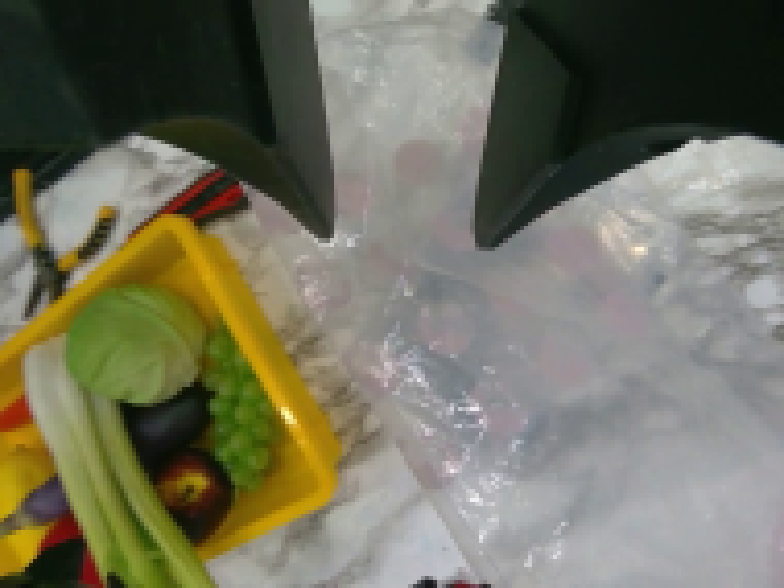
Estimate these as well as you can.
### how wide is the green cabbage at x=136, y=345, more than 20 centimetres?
no

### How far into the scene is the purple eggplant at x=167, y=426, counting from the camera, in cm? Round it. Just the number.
40

